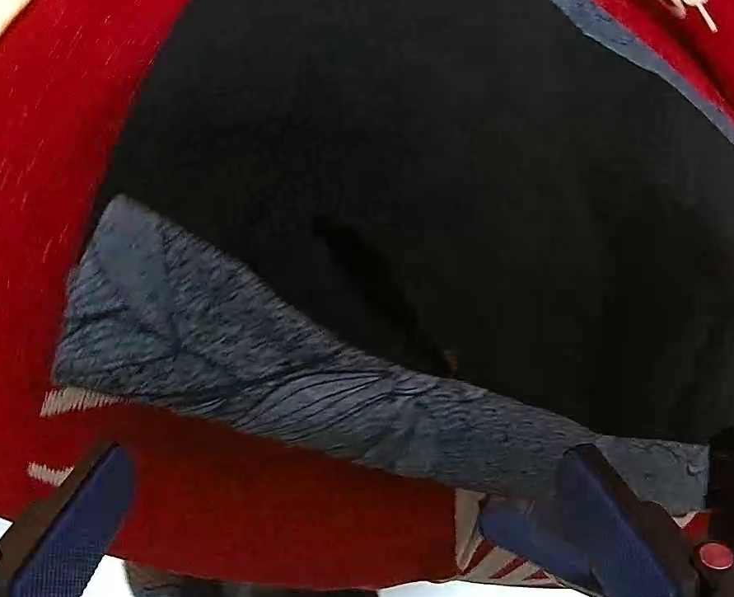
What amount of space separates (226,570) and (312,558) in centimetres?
3.2

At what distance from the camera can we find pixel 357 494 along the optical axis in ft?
0.555

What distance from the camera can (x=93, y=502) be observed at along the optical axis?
0.085 m

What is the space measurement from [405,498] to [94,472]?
0.120 meters

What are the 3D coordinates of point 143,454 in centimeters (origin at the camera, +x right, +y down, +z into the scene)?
(-6.7, 4.7, 13.8)

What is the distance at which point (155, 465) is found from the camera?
13.9cm

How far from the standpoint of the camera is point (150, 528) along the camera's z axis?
143 millimetres

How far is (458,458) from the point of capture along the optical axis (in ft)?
0.491

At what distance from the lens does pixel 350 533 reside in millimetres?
171

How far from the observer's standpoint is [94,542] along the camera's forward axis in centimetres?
8.5

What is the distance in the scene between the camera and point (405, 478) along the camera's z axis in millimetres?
177

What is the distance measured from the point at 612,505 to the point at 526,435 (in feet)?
0.258

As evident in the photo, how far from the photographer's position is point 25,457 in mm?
123

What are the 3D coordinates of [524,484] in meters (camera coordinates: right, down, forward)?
(0.055, 0.064, 0.161)

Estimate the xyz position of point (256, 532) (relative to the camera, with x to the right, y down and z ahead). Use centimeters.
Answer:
(-3.7, 7.9, 15.7)
